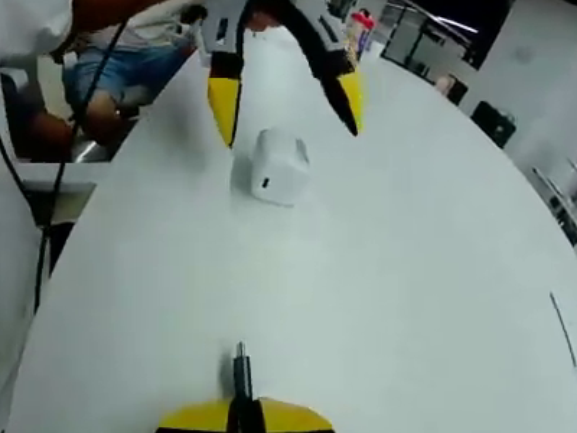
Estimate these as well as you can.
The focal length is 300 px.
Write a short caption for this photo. Robot grippers working over a white table
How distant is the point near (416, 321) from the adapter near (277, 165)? 14.1 cm
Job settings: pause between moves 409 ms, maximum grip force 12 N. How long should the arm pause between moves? The arm should pause for 409 ms between moves.
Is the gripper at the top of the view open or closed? Open
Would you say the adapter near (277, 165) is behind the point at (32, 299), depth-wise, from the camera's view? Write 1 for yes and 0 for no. 0
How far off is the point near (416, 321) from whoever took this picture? 18.9 cm
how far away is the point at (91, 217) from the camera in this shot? 15.7 cm
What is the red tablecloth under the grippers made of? There's no red tablecloth; the surface is plain white.
